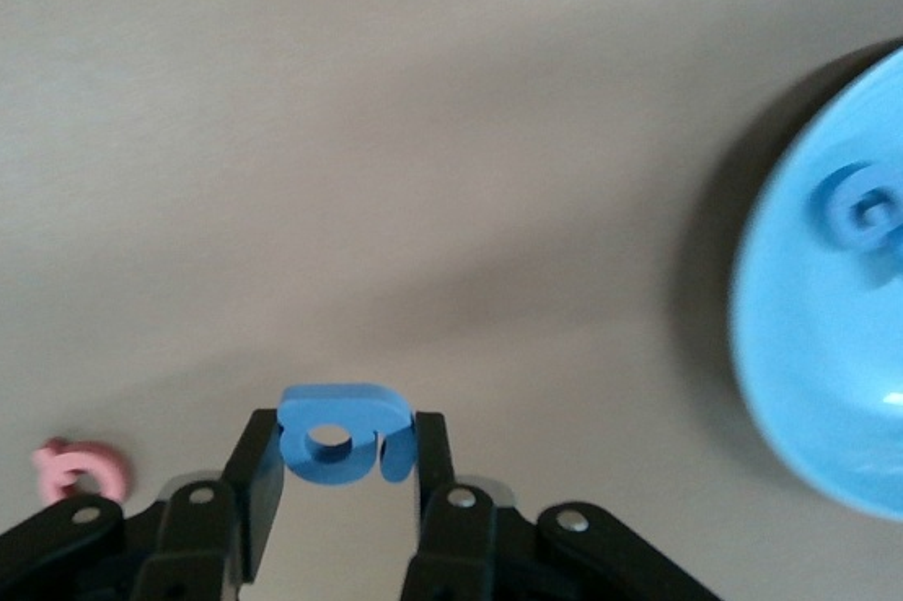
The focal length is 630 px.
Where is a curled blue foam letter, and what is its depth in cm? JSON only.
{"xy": [372, 414], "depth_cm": 14.9}
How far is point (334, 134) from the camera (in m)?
0.230
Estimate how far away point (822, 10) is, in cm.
22.6
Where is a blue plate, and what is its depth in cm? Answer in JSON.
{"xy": [817, 277], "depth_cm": 24.4}
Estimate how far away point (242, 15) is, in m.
0.219
